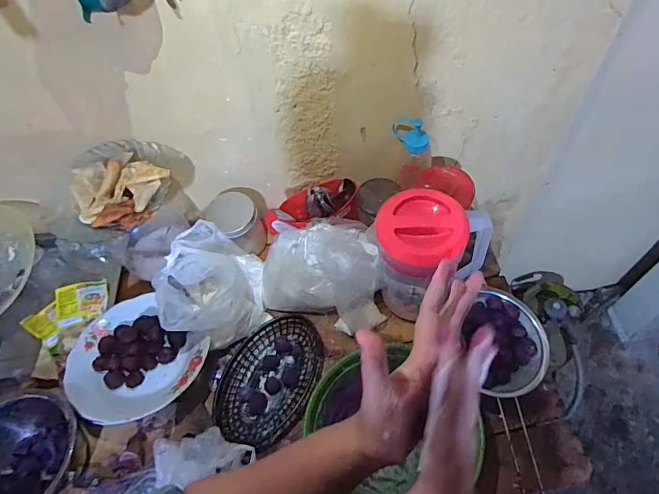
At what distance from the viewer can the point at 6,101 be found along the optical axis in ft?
2.34

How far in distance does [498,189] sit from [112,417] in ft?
2.83

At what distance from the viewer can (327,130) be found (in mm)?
776

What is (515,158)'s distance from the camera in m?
0.89

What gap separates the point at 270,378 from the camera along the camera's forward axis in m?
0.73

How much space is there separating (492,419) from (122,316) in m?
0.62

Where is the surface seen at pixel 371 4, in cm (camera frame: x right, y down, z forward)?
(5.9, -33.2, 59.3)

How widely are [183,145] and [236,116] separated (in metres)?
0.11

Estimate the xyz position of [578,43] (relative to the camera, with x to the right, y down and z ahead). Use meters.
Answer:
(0.405, -0.330, 0.671)

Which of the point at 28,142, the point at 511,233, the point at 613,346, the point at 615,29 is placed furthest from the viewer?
the point at 613,346

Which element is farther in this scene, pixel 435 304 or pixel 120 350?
pixel 120 350

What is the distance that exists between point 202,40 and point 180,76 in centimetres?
6.9

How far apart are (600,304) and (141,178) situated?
5.173 feet

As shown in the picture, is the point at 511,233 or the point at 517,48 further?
the point at 511,233

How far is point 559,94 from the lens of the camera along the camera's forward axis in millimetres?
753

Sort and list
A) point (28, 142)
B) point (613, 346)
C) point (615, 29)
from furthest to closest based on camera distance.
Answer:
point (613, 346), point (28, 142), point (615, 29)

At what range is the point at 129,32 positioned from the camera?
0.60 m

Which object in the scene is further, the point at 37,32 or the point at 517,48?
the point at 517,48

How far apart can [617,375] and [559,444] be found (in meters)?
1.05

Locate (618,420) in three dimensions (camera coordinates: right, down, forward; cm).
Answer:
(95.2, 57.3, 135.0)

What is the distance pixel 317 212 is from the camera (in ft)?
2.59

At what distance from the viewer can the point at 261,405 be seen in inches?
27.75

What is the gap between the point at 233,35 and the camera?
0.61m
